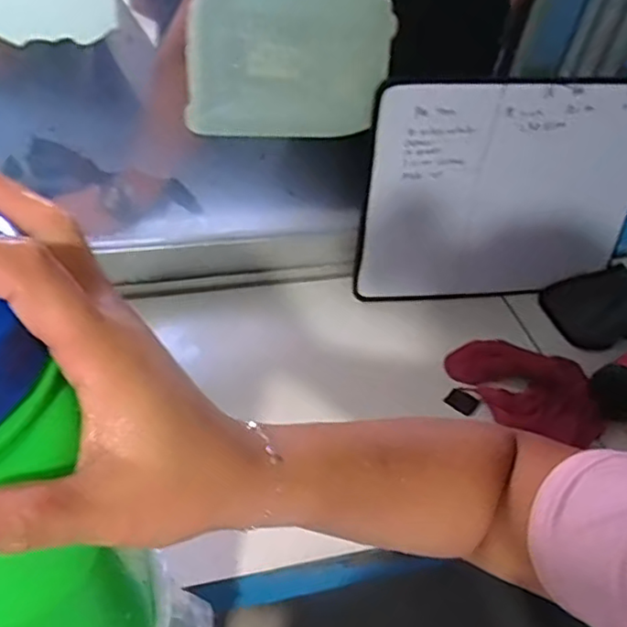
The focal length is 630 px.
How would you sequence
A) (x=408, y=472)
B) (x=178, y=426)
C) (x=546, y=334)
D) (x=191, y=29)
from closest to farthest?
(x=178, y=426), (x=408, y=472), (x=191, y=29), (x=546, y=334)

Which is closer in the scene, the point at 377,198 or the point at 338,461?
the point at 338,461

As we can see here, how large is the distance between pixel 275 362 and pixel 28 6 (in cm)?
45.5

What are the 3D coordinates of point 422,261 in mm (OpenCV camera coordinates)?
(151, -70, 895)

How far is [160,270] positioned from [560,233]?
558 mm

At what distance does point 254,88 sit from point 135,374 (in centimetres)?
58.1

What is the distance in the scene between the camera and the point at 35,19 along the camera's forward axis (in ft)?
2.049

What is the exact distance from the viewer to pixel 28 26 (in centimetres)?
62.5

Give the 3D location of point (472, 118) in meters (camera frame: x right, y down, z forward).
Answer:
(0.190, -0.231, 0.787)

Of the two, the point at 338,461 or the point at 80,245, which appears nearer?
the point at 80,245

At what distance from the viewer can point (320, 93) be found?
75.1 centimetres

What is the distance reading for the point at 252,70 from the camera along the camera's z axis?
0.706 metres

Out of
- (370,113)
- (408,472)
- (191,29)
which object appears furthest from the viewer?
(370,113)

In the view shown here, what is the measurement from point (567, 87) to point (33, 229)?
0.739 m

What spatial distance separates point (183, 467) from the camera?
0.207 m

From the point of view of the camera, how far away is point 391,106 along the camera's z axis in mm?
764

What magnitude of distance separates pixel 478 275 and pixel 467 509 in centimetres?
62.0

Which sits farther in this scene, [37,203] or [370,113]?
[370,113]

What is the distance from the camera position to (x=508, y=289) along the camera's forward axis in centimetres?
93.4

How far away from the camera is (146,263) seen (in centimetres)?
83.4

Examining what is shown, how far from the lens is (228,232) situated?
83.8 cm

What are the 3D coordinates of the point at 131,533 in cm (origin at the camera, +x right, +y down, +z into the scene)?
(-5.8, 7.0, 19.3)

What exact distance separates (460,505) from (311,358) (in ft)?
1.589
